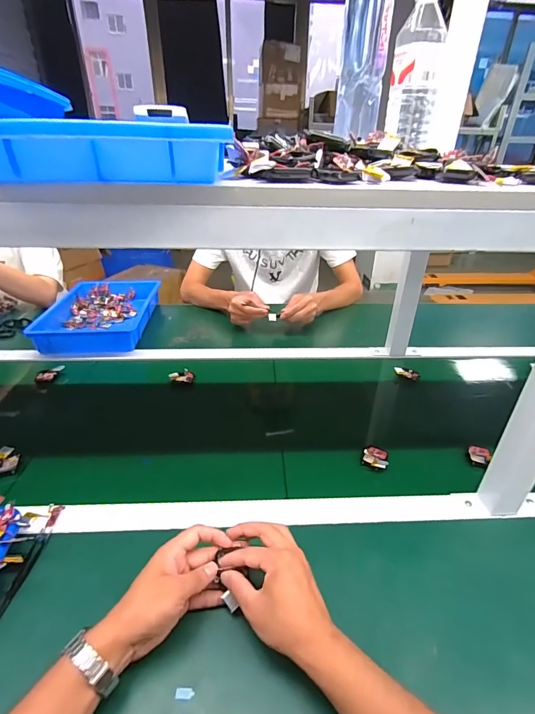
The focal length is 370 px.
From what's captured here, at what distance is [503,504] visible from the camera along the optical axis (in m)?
0.49

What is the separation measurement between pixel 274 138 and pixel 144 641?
51.6cm

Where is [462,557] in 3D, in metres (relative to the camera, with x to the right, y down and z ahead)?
(0.236, 0.243, 0.443)

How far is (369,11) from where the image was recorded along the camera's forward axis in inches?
18.11

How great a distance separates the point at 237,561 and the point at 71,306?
2.862ft

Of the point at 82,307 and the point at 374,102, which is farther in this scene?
the point at 82,307

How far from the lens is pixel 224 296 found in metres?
1.06

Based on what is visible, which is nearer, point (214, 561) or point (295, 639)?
point (295, 639)

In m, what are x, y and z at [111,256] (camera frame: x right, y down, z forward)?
(-1.053, -0.677, 2.507)

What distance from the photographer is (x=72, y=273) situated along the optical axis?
245.2cm

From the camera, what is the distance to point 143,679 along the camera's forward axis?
13.98 inches

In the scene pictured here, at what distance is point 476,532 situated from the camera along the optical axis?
46.6cm

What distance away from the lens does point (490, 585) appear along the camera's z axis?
1.362 feet

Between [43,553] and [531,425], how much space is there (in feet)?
2.02

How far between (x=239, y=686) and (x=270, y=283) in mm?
1004

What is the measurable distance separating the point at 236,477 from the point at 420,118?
0.62 meters

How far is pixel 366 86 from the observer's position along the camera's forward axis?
50.0 cm

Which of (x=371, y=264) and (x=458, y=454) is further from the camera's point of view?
(x=371, y=264)

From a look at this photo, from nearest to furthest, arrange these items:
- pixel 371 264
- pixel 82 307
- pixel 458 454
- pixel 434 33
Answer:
pixel 434 33 < pixel 458 454 < pixel 82 307 < pixel 371 264

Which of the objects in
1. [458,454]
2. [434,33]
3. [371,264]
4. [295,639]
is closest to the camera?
[295,639]

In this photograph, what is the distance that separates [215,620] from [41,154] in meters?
0.47

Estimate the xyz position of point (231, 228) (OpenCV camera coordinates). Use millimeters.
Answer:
(-34, -120, 344)

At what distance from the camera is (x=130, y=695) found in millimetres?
346
